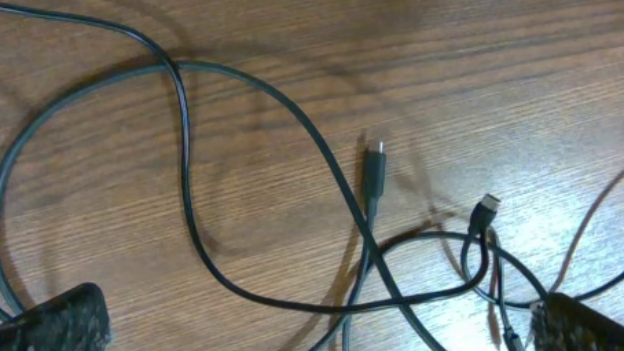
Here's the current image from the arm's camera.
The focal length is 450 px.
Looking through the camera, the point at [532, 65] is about 10.0 inches away.
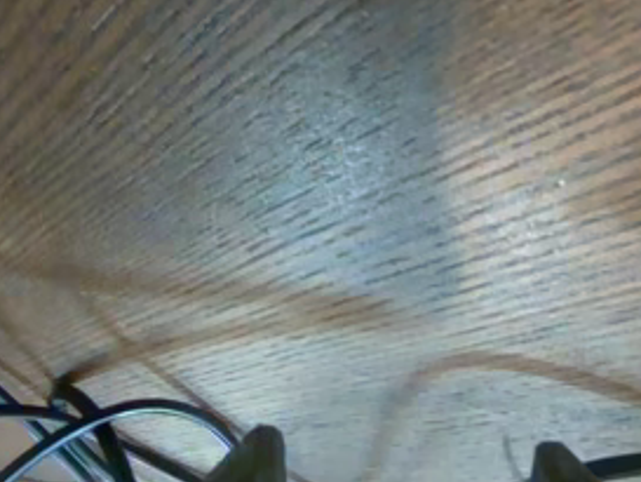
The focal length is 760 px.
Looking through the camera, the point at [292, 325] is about 5.4 inches away.
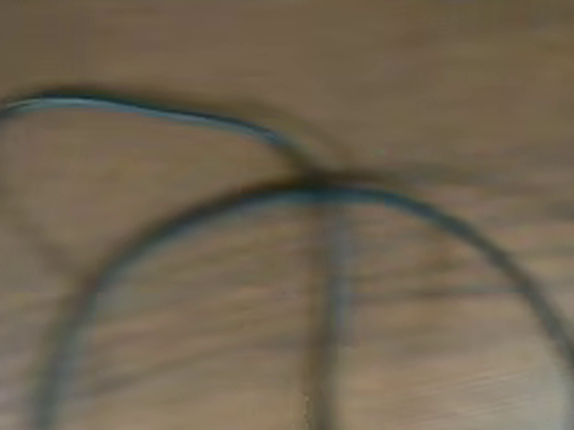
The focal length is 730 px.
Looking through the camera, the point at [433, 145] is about 9.0 inches away.
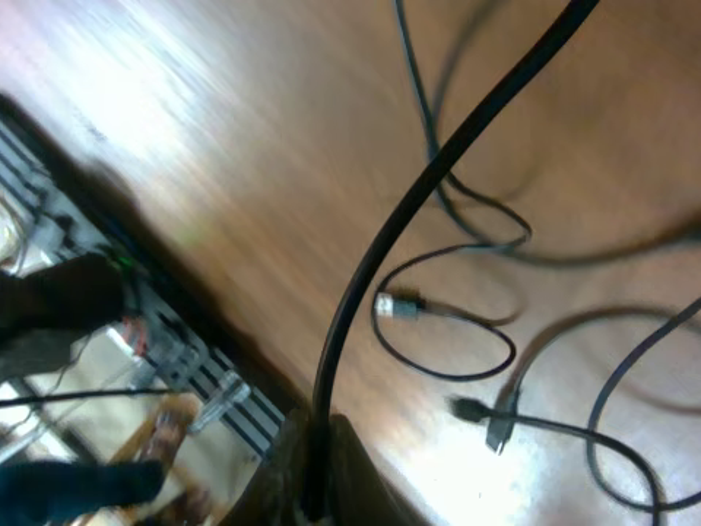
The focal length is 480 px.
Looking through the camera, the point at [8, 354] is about 10.1 inches away.
